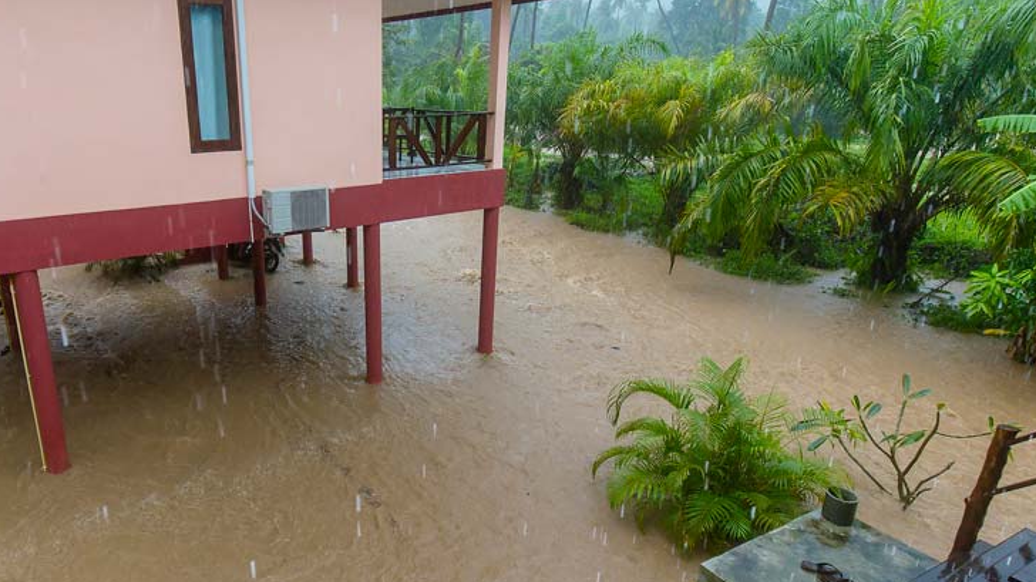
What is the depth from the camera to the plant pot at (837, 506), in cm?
446.5
